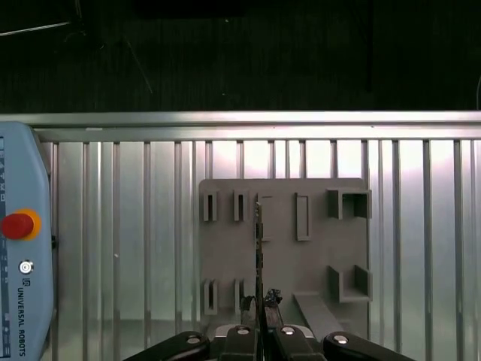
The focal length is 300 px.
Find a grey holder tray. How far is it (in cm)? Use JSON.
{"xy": [314, 218], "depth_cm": 37.0}
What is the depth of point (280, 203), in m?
0.37
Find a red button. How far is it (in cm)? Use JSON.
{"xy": [17, 225], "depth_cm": 32.6}
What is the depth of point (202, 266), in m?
0.37
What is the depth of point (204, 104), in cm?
116.0
